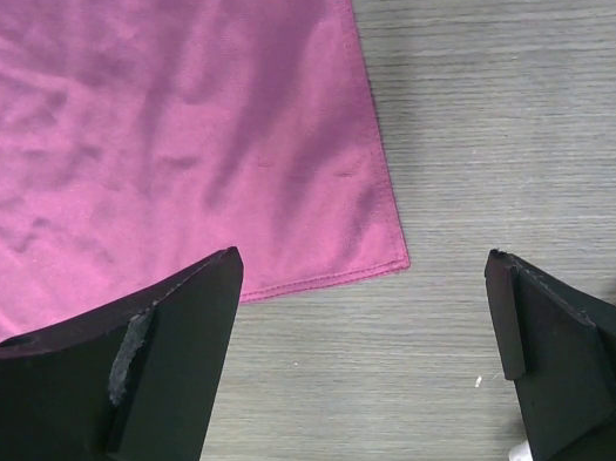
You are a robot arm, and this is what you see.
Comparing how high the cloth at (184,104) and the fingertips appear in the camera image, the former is higher.
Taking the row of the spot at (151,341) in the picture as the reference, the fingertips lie above it.
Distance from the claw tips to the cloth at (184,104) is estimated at 5.5 inches.
